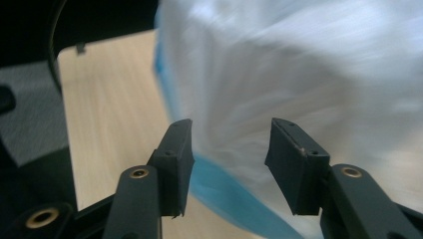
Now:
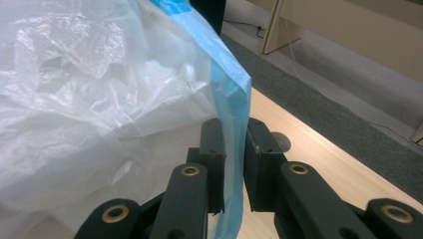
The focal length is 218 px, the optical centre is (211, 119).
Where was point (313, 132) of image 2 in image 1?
out of view
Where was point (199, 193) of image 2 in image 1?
on the gripper
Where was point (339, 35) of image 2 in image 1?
out of view
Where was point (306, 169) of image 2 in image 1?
on the gripper
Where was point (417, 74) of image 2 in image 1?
out of view
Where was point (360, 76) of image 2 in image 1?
out of view
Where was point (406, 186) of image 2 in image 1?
out of view
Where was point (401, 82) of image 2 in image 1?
out of view
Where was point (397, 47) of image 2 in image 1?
out of view
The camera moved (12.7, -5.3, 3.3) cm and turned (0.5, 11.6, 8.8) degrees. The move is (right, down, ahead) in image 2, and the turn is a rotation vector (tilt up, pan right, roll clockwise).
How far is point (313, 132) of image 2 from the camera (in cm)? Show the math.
Match in image 1: out of view, so can't triangulate
Estimated depth ≈ 43.5 cm
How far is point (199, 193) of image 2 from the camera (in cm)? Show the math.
Match in image 1: it moves with the camera, so can't triangulate
Estimated depth ≈ 5.8 cm
